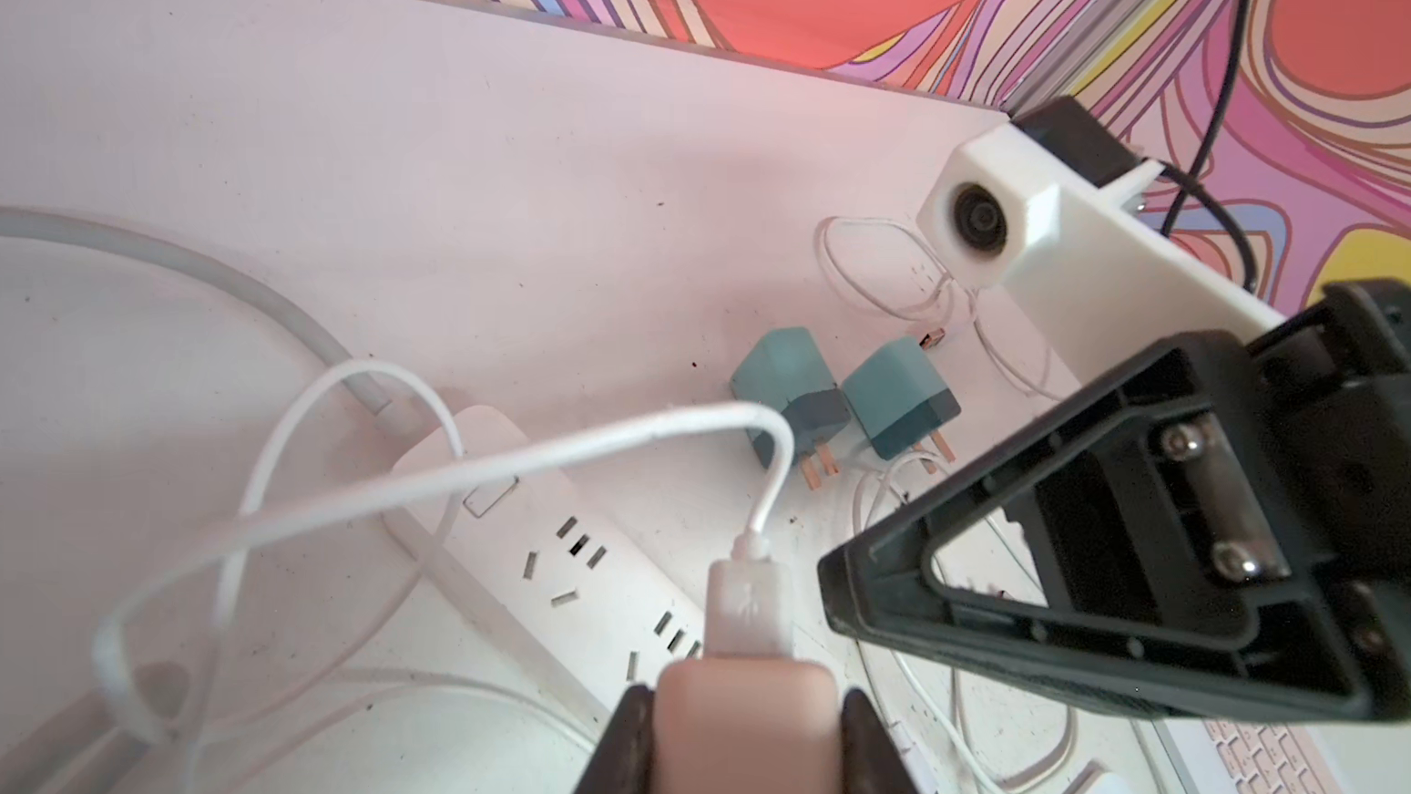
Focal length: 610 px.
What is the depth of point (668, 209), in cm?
32.2
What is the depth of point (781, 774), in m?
0.079
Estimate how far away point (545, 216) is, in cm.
28.0
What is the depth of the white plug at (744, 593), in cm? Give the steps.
Real size ≈ 1.3 cm
Edge pixels: (707, 593), (791, 594)
Apparent size = √((791 − 707)² + (594 − 593)²) = 84 px
Distance = focal length × real size / apparent size = 610 × 1.3 / 84 = 9.4 cm
